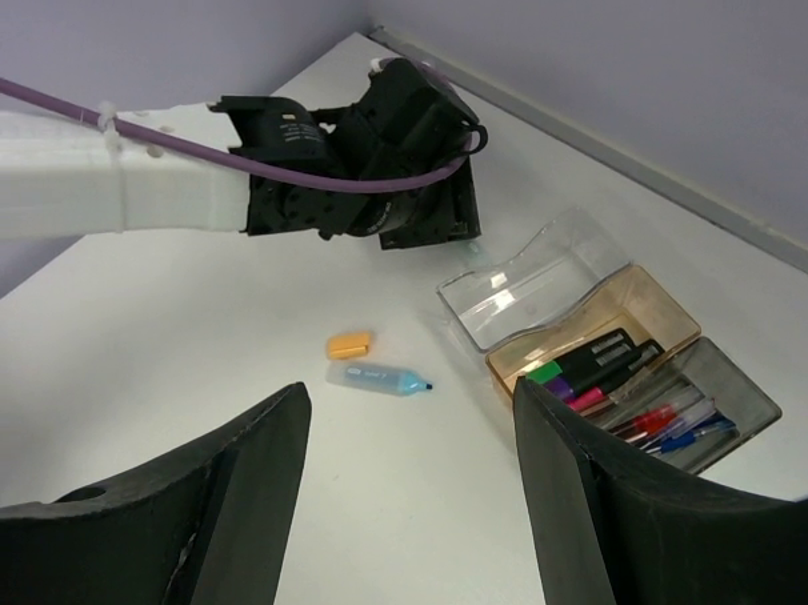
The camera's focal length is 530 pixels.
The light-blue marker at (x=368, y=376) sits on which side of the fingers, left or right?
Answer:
left
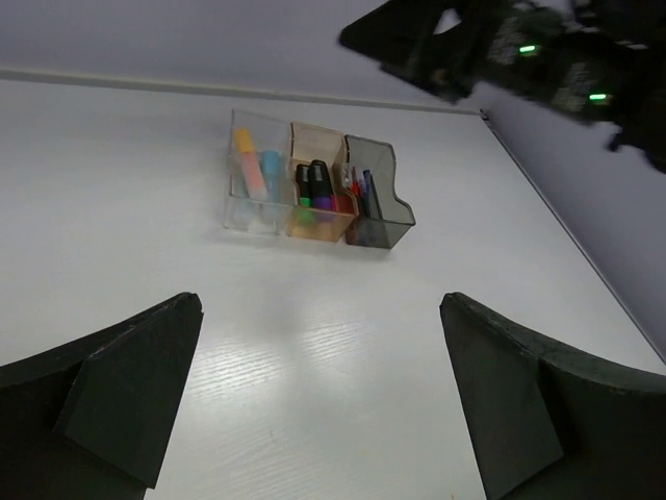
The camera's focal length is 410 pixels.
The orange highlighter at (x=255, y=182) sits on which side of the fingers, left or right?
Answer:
left
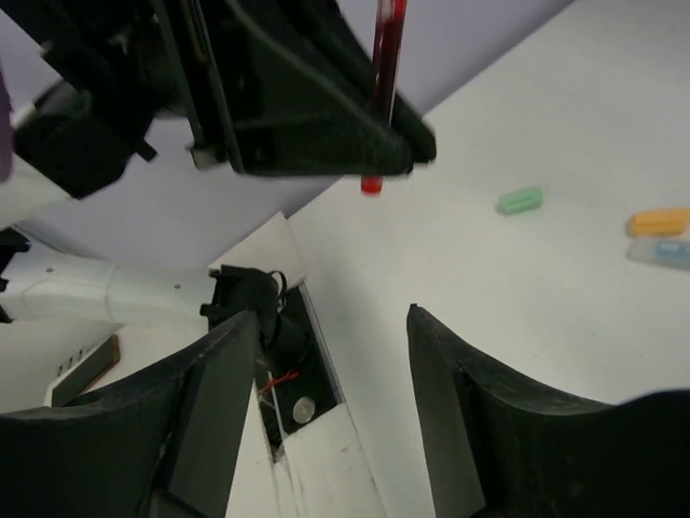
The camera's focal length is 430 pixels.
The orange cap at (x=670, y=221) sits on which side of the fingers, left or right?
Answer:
right
